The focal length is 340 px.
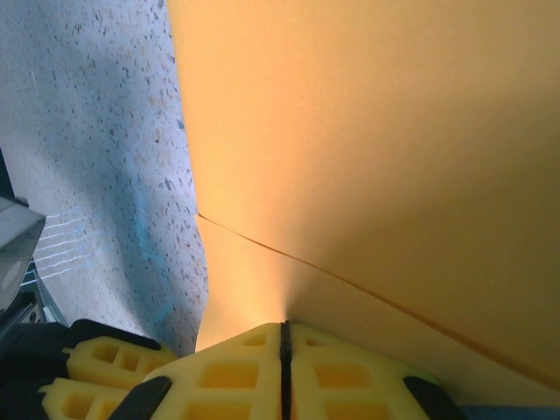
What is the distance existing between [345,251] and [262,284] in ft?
0.11

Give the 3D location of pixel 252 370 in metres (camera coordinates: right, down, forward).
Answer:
(-0.006, 0.032, 0.069)

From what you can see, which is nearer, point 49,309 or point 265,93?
point 265,93

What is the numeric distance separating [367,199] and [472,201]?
0.02 m

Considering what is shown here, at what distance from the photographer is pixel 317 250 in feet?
0.26

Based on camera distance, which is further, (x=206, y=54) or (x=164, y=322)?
(x=164, y=322)

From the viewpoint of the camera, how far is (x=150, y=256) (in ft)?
0.52

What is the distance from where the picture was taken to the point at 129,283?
194mm

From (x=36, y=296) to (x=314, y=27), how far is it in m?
0.18

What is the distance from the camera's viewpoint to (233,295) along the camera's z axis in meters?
0.11

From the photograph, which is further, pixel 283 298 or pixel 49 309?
pixel 49 309

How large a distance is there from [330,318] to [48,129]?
0.844ft

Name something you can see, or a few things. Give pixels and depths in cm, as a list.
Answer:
- paper [376,149]: 6.2 cm

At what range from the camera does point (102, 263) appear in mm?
230

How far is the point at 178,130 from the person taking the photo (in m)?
0.11

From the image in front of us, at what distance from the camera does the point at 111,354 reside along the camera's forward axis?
0.489ft

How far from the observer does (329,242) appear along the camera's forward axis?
75 mm

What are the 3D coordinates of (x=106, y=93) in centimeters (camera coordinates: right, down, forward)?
(-7.6, -5.2, 14.8)
